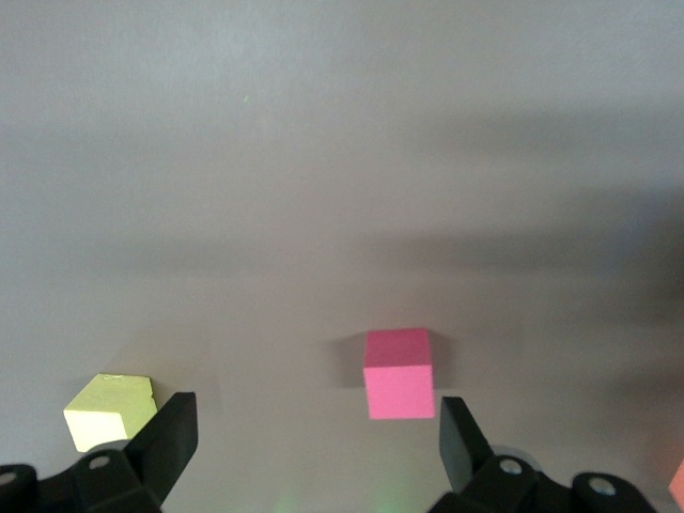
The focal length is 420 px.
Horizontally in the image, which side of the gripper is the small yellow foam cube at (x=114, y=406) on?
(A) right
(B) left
(B) left
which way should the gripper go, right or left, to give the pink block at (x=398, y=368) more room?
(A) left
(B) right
(A) left
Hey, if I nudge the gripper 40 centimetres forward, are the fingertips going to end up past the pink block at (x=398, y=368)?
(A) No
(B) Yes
(B) Yes
